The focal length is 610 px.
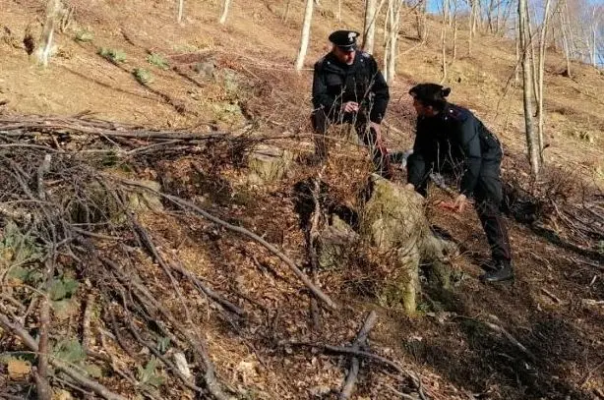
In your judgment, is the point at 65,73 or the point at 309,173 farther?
the point at 65,73

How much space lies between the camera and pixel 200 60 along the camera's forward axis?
11.6 meters

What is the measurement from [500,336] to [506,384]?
0.48 metres

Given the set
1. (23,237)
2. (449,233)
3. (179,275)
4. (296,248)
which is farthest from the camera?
(449,233)

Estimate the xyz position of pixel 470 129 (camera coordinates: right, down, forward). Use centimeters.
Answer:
(128, -54, 461)

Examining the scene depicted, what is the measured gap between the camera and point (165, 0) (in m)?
19.7

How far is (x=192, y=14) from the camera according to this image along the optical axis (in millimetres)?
19828

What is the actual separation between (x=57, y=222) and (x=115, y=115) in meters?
3.81

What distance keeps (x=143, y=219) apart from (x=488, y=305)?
263 cm

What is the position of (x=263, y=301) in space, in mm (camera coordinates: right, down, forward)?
(-251, 655, 3936)

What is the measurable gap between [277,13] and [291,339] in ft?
77.6

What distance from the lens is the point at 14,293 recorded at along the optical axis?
304 centimetres

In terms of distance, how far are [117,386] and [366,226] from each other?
2189mm

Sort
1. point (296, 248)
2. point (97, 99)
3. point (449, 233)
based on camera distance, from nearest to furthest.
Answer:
point (296, 248) < point (449, 233) < point (97, 99)

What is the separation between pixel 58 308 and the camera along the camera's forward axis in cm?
303

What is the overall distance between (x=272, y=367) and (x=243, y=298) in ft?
1.98

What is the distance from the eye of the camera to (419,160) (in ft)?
16.6

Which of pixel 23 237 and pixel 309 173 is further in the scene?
pixel 309 173

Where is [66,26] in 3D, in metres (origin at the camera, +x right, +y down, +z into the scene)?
(-3.83, -2.83, 9.91)

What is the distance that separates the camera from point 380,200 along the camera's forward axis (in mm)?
4480

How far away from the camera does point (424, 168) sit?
5098 mm

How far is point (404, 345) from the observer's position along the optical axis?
3.92 metres
